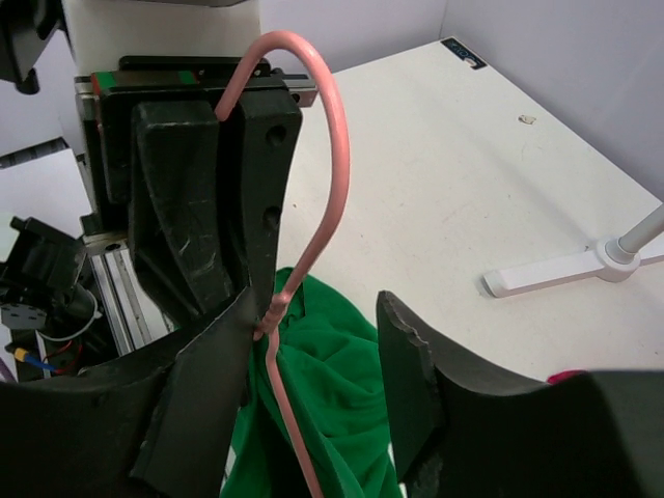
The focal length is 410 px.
<question>Give the horizontal offset in the image from the fingertips to the t-shirt at column 337, row 405. Use centimeters.</question>
<answer>1.1 centimetres right</answer>
<question>Determine if the end effector, advanced 3 centimetres along its pointing direction, would still be short of the t-shirt at column 337, row 405.</question>
<answer>yes</answer>
